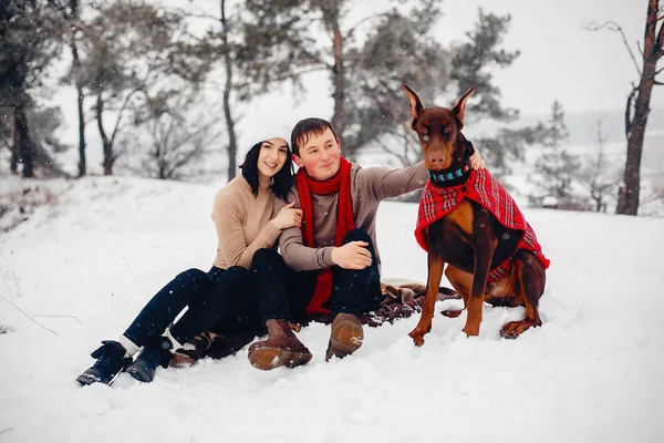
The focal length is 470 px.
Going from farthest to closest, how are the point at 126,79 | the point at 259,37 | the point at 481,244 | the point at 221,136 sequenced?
1. the point at 221,136
2. the point at 126,79
3. the point at 259,37
4. the point at 481,244

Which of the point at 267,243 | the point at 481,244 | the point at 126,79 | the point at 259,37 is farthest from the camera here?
the point at 126,79

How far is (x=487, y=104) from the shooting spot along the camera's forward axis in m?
16.4

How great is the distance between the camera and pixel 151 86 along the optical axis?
47.7 feet

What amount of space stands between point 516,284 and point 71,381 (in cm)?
249

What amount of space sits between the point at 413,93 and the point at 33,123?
57.7 ft

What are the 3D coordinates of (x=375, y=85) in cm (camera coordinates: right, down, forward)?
(121, -377, 1298)

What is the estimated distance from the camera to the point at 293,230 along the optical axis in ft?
9.33

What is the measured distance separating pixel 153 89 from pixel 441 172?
13976mm

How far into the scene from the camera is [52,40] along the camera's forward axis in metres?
14.2

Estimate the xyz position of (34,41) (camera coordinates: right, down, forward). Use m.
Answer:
(-8.79, -5.32, 13.82)

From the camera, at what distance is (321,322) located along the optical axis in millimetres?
3217

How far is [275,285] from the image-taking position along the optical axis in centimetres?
261

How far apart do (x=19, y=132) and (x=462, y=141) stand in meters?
16.6

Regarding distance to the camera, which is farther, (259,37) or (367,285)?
(259,37)

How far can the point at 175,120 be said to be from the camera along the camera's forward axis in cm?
1670

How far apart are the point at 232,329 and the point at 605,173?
25.4m

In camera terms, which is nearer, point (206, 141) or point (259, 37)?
point (259, 37)

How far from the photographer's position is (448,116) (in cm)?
230

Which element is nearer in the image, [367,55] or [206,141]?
[367,55]

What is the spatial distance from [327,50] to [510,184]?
968 cm

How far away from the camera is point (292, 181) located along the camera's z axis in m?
3.13

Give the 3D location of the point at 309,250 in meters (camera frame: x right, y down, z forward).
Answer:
(-0.13, 0.17, 2.71)
